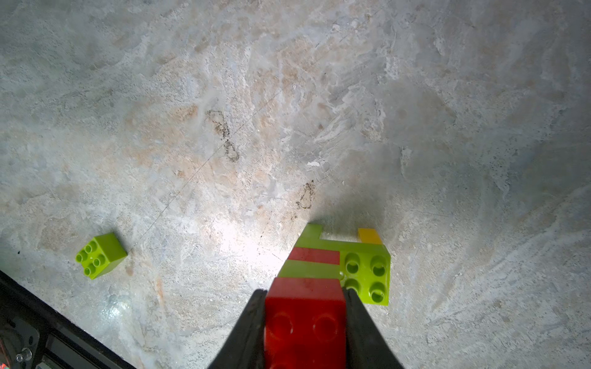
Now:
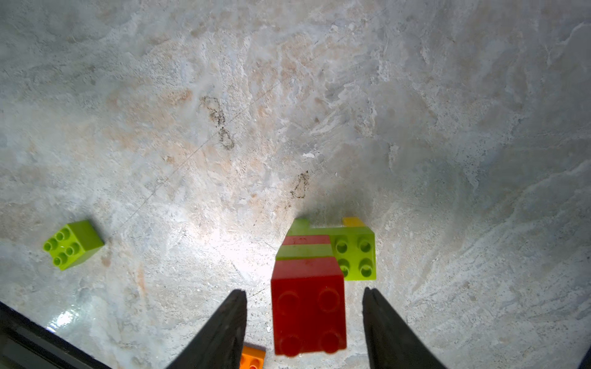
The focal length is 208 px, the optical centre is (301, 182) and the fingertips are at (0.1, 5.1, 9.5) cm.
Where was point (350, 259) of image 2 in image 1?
[361, 280]
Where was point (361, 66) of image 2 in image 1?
[366, 65]
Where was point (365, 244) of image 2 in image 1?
[379, 267]
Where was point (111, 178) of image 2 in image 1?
[131, 193]
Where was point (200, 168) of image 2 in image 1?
[208, 180]
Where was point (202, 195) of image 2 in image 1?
[211, 207]
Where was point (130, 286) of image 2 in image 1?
[151, 294]
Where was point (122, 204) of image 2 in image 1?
[141, 218]
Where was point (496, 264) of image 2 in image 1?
[534, 281]
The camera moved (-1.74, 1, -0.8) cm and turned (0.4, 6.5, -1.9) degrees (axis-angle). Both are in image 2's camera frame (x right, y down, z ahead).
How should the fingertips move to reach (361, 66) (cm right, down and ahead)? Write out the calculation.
In image 1: (366, 65)
Lens distortion: small
Without the rotation = (366, 65) rotated by (-0.4, -6.5, 1.9) degrees = (344, 72)
Shift in x = 344 − 361 = -17 px
Pixels from centre = 344 − 301 = 43 px
Depth = (focal length × move right − pixels from centre × move ahead) ÷ shift = (208 × (-1.74) − 43 × (-0.8)) ÷ (-17) = (-361.92 − (-34.4)) ÷ (-17) = -327.52 ÷ (-17) = 19.3 cm
Right of the camera ≈ 5.6 cm
Down from the camera ≈ -10.1 cm
From the fingertips = (right, down, depth) − fingertips = (5.6, -10.1, 19.3) − (0.1, 5.1, 9.5) = (5.5, -15.2, 9.8) cm
Between the fingers? no
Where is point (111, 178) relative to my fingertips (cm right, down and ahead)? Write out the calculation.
In image 1: (131, 193)
Lens distortion: small
Without the rotation = (131, 193) rotated by (-0.4, -6.5, 1.9) degrees = (87, 189)
Shift in x = 87 − 111 = -24 px
Pixels from centre = 87 − 301 = -214 px
Depth = (focal length × move right − pixels from centre × move ahead) ÷ shift = (208 × (-1.74) − (-214) × (-0.8)) ÷ (-24) = (-361.92 − 171.2) ÷ (-24) = -533.12 ÷ (-24) = 22.2 cm
Right of the camera = (x − centre x) × depth ÷ focal length = (111 − 301) × 22.2 ÷ 208 = -20.3 cm
Down from the camera = (y − centre y) × depth ÷ focal length = (178 − 182) × 22.2 ÷ 208 = -0.4 cm
From the fingertips = (right, down, depth) − fingertips = (-20.3, -0.4, 22.2) − (0.1, 5.1, 9.5) = (-20.4, -5.5, 12.7) cm
Between the fingers? no
